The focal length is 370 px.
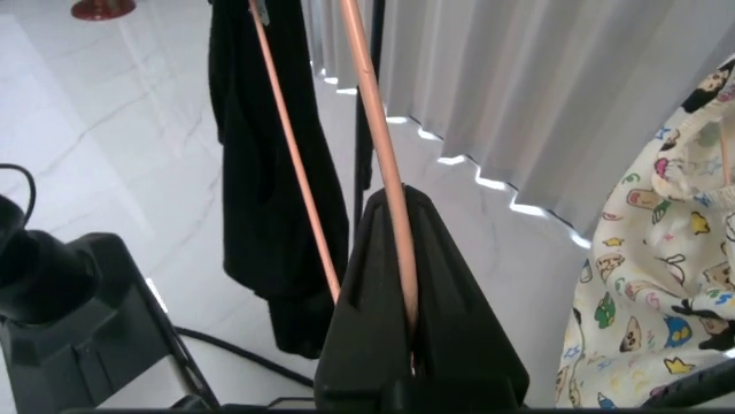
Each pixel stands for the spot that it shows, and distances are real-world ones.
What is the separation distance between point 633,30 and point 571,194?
1.939ft

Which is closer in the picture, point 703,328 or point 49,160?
point 703,328

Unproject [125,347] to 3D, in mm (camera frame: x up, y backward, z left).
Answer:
(-149, -387, 251)

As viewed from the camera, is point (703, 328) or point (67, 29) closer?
point (703, 328)

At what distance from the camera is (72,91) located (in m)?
1.82

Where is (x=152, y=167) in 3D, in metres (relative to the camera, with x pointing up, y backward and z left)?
(0.156, -1.484, 0.850)

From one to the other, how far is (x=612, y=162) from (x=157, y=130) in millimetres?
1750

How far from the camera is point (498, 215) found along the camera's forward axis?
1467 millimetres

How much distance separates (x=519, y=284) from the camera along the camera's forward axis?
128.8 cm

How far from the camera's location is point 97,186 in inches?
56.31

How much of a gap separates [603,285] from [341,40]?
1632 mm

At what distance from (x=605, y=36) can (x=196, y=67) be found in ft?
5.82

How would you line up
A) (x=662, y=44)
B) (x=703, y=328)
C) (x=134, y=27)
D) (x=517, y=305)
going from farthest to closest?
(x=134, y=27), (x=517, y=305), (x=662, y=44), (x=703, y=328)

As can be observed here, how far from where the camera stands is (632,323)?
0.44 m

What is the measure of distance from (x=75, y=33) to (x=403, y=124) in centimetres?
202.4

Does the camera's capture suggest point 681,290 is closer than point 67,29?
Yes

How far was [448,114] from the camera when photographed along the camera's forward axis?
162.5 cm

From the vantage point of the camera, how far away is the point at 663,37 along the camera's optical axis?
0.88m

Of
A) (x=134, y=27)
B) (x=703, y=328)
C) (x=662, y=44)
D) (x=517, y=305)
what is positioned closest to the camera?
(x=703, y=328)

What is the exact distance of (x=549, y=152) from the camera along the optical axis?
50.88 inches

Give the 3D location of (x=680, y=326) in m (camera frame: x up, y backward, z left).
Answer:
(-0.123, -0.374, -0.325)

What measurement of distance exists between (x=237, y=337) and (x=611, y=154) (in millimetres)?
1263

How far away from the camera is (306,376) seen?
3.323 feet
